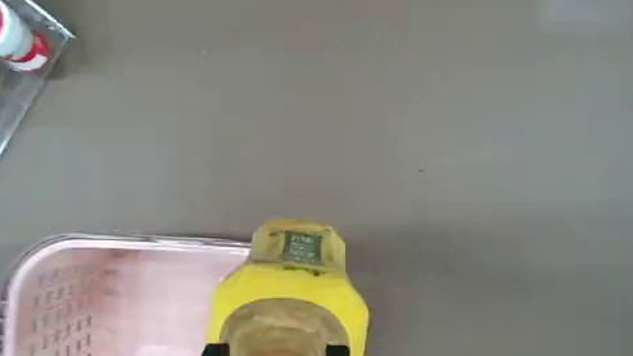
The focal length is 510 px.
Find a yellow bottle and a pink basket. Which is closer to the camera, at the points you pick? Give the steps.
Yellow bottle: at (290, 304), depth ≈ 17.9 cm
Pink basket: at (107, 315), depth ≈ 60.0 cm
Depths: 17.9 < 60.0
Closer to the camera: yellow bottle
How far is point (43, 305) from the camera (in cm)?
48.0
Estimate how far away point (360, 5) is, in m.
0.63
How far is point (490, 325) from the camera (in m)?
0.65
